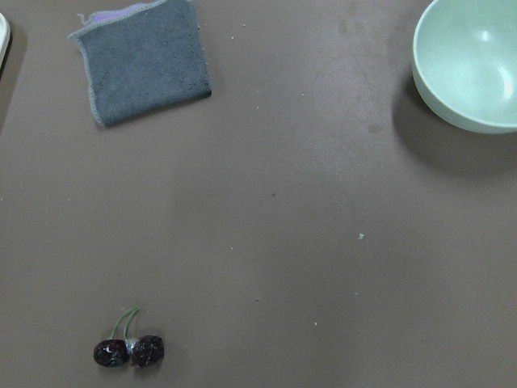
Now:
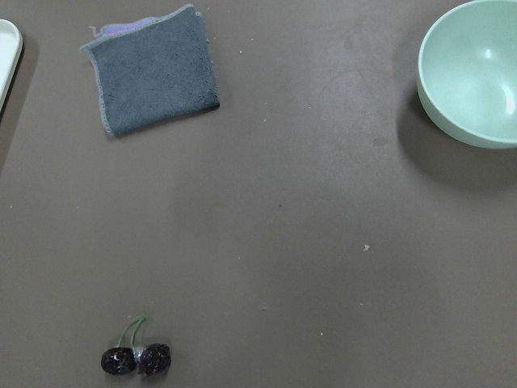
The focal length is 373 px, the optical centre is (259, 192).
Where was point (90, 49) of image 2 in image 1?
[79, 37]
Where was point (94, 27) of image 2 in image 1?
[82, 15]
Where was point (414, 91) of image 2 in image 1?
[410, 76]
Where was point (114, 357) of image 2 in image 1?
[106, 349]
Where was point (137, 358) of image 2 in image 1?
[130, 350]
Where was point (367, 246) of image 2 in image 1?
[361, 235]
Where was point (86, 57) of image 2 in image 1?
[75, 46]
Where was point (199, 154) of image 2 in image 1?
[190, 144]
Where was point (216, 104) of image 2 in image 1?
[208, 92]
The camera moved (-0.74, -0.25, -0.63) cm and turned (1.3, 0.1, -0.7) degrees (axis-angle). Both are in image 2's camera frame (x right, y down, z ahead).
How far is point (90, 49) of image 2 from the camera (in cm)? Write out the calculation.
Match in image 1: (79, 37)
Lens distortion: small
Without the rotation = (79, 37) rotated by (-1.3, -0.1, 0.7) degrees = (82, 45)
Shift in x = 82 − 90 = -8 px, too small to triangulate
Estimated depth ≈ 41.1 cm
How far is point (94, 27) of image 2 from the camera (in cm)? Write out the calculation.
Match in image 1: (82, 15)
Lens distortion: small
Without the rotation = (82, 15) rotated by (-1.3, -0.1, 0.7) degrees = (85, 23)
Shift in x = 85 − 94 = -9 px, too small to triangulate
Estimated depth ≈ 43.1 cm
